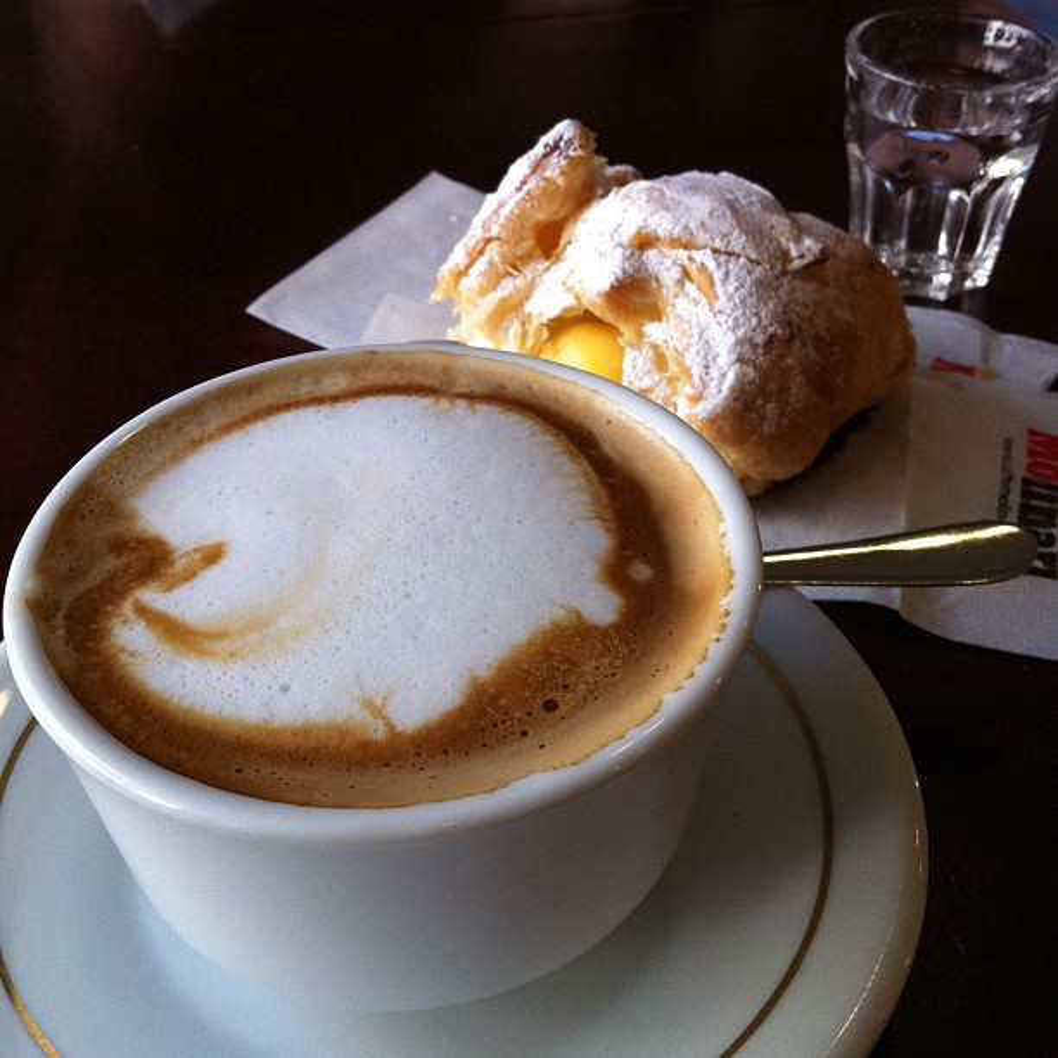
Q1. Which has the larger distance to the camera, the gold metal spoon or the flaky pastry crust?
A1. flaky pastry crust

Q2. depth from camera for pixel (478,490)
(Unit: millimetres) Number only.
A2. 247

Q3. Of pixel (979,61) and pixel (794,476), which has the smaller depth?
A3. pixel (794,476)

